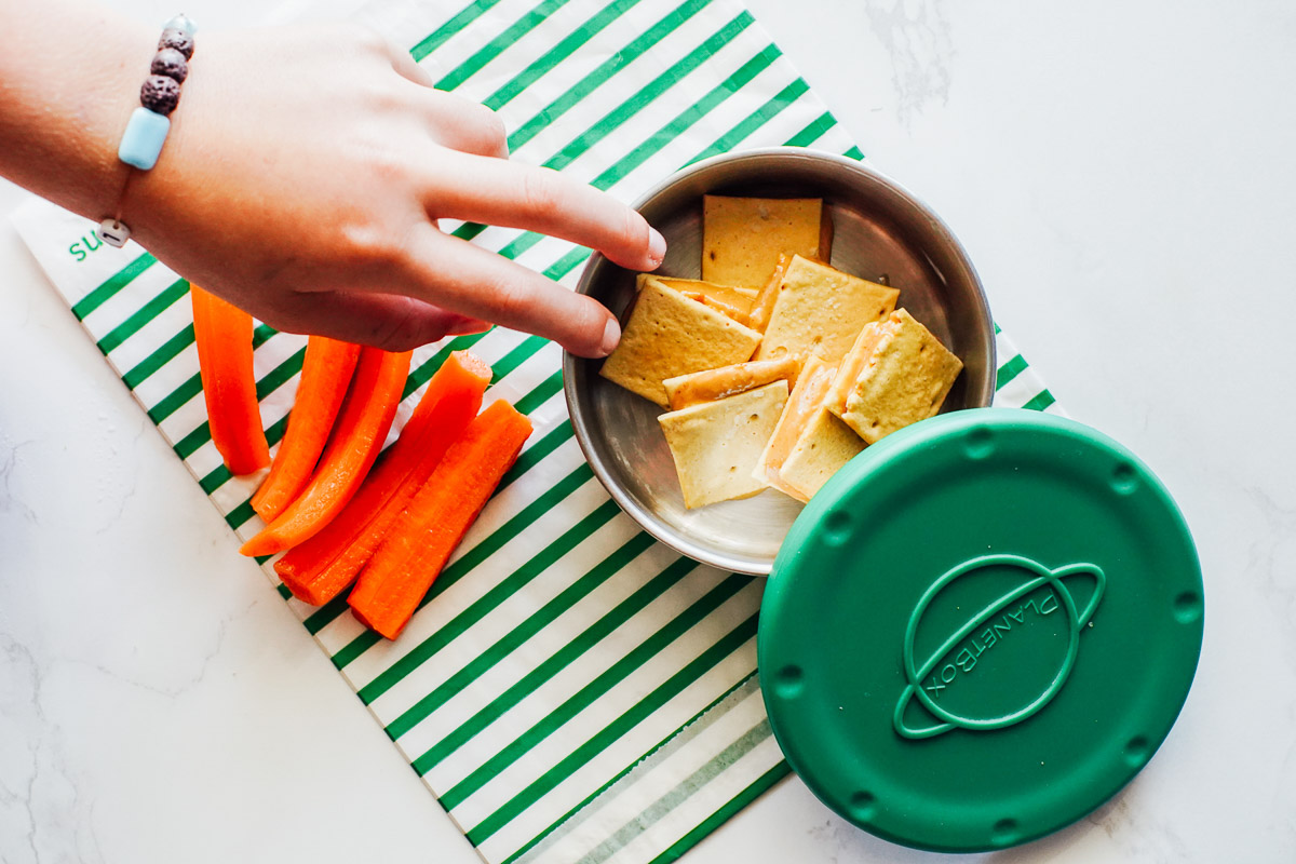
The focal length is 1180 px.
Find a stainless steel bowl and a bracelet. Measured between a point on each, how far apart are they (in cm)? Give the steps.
Stainless steel bowl: pixel (858, 248), depth ≈ 33.6 cm
Bracelet: pixel (151, 116), depth ≈ 24.6 cm
Offset across the image ≈ 16.4 cm
Depth offset = 33.6 - 24.6 = 9.0 cm
Straight-line distance = √(offset across the image² + depth offset²) = √(16.4² + 9.0²) = 18.7 cm
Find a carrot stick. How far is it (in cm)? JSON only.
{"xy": [389, 483], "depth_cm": 33.6}
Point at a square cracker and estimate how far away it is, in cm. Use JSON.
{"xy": [673, 342], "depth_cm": 32.3}
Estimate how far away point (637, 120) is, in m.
0.339
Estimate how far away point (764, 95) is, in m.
0.340
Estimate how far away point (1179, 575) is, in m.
0.305
